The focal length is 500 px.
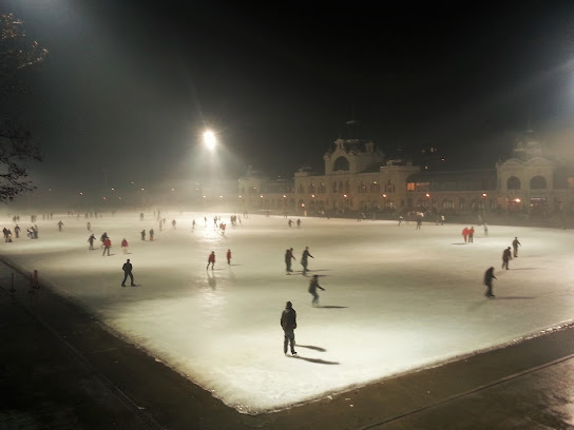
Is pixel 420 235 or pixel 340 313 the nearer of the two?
pixel 340 313

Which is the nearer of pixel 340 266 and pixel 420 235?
pixel 340 266

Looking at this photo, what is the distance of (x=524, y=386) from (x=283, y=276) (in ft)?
42.8

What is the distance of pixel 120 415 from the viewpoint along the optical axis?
25.8ft

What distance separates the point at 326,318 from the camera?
46.0 feet

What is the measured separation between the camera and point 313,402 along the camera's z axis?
836 centimetres

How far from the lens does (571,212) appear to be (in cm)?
5467

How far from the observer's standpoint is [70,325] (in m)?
13.4

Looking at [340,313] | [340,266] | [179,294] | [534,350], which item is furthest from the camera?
[340,266]

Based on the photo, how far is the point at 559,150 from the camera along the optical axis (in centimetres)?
6388

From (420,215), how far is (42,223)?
47680mm

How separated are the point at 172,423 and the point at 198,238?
32.8 m

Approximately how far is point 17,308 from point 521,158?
6036 cm

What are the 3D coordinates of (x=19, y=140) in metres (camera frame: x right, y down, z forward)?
(-5.42, -1.51, 10.27)

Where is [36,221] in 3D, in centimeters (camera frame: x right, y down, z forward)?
(-3464, 94, 7032)

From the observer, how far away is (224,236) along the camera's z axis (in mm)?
41452

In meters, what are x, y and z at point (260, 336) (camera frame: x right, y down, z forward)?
(-0.65, 2.97, 12.37)

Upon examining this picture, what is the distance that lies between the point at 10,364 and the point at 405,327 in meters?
8.99

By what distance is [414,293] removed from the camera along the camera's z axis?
17.1 meters

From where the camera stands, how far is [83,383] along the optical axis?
362 inches

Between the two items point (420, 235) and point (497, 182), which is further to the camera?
point (497, 182)

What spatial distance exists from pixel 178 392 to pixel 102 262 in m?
19.1

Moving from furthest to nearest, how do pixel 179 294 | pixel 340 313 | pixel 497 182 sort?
1. pixel 497 182
2. pixel 179 294
3. pixel 340 313
